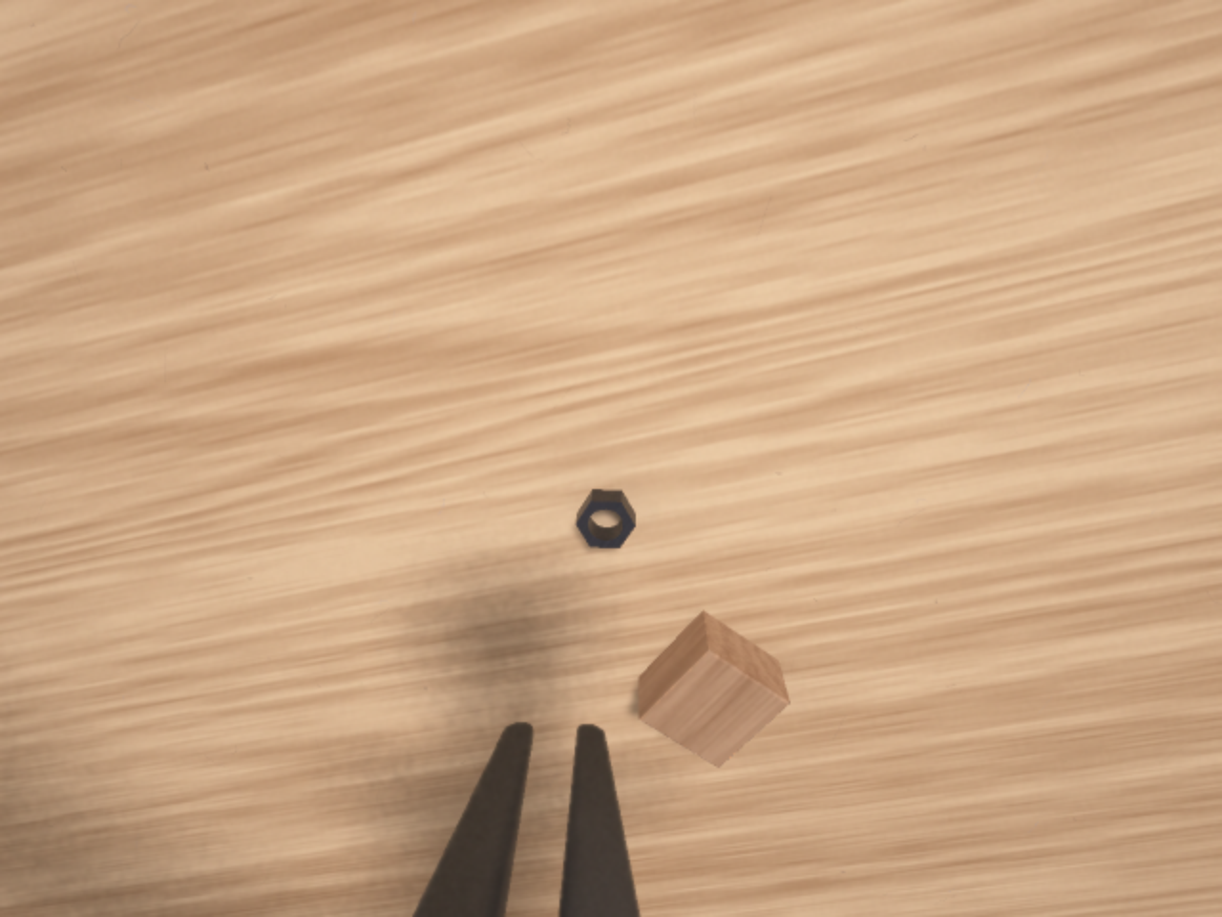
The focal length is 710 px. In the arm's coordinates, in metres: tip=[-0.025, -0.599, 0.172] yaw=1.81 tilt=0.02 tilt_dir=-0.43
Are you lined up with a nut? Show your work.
Nut: at (606, 533)
Going straight down, the gripper lands at: (601, 415)
Gap right in the image ≈ 0.002 m
Gap up in the image ≈ -0.045 m
Image right, in the arm's axes = (cos(yaw), sin(yaw)) = (cos(1.81), sin(1.81)) = (-0.237, 0.972)
Image up, in the arm's axes = (-sin(yaw), cos(yaw)) = (-0.972, -0.237)
Move = gap right × image right + gap up × image up = 0.002 × (-0.237, 0.972) + (-0.045) × (-0.972, -0.237) = (0.043, 0.013) m
Target = tip + move = (-0.025, -0.599) + (0.043, 0.013) = (0.018, -0.586) m
Length of the move = √(0.043² + 0.013²) = 0.045 m
Lined up (within 0.02 m)? 0.045 ≥ 0.02, so no
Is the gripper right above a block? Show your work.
Block: at (711, 690)
Going straight down, the gripper lands at: (601, 415)
Gap right in the image ≈ 0.043 m
Gap up in the image ≈ -0.098 m
Image right, in the arm's axes = (cos(yaw), sin(yaw)) = (cos(1.81), sin(1.81)) = (-0.237, 0.972)
Image up, in the arm's axes = (-sin(yaw), cos(yaw)) = (-0.972, -0.237)
Move = gap right × image right + gap up × image up = 0.043 × (-0.237, 0.972) + (-0.098) × (-0.972, -0.237) = (0.085, 0.065) m
Target = tip + move = (-0.025, -0.599) + (0.085, 0.065) = (0.060, -0.534) m
Length of the move = √(0.085² + 0.065²) = 0.107 m
Lined up (within 0.02 m)? 0.107 ≥ 0.02, so no
